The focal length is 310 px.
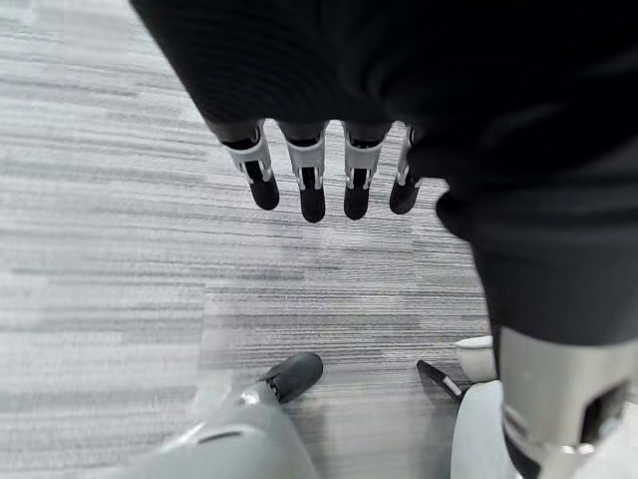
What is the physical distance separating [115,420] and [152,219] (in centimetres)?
34.3

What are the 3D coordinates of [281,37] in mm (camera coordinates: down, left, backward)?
(-41, 8, -58)

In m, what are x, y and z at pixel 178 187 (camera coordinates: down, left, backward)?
(-0.140, 0.293, -0.624)

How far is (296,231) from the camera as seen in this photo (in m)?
0.641

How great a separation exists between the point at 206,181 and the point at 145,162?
0.404 ft

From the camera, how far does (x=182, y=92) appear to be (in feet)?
2.296

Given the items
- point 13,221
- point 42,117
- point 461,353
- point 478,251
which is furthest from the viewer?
point 42,117

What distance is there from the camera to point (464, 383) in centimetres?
59.8

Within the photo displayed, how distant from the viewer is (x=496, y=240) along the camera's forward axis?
0.059m

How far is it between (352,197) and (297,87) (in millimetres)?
115

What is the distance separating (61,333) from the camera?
50.3cm

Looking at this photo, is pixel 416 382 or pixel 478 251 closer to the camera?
pixel 478 251

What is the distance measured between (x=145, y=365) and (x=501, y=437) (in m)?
0.518

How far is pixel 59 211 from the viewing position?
56.1 cm

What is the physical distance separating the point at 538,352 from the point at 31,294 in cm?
69.1

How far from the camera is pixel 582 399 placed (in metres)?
0.061

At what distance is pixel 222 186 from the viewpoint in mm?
644

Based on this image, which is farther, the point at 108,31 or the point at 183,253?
the point at 108,31

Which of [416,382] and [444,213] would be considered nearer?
[444,213]

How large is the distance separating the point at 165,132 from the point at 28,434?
1.880 ft

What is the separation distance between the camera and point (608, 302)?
5.3cm

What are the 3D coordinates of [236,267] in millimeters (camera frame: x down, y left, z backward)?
(20, 170, -594)

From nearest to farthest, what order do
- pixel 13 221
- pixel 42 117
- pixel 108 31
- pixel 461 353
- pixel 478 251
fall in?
pixel 478 251
pixel 461 353
pixel 13 221
pixel 42 117
pixel 108 31
